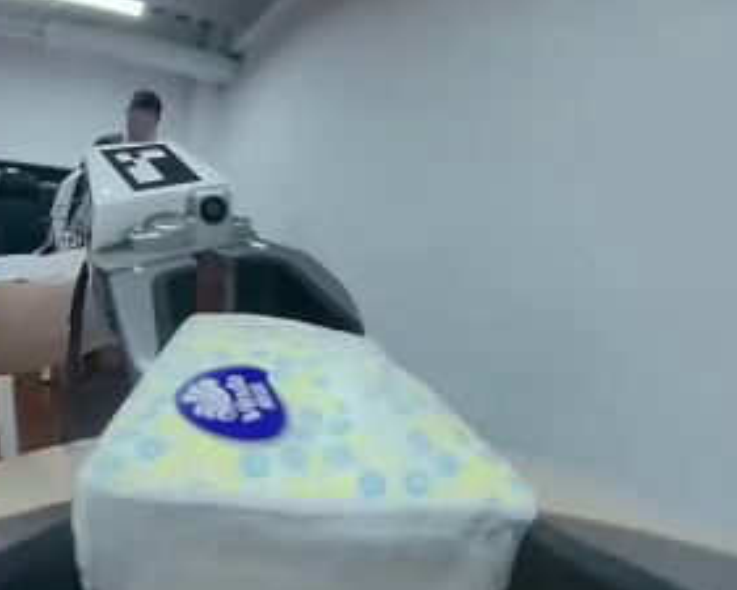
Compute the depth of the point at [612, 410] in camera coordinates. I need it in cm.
87.4 cm

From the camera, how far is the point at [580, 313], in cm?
96.5 cm

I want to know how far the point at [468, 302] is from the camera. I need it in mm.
1234 mm

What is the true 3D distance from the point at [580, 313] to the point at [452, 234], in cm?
49.2 cm

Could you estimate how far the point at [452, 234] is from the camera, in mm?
1307 mm

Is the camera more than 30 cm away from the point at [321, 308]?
no

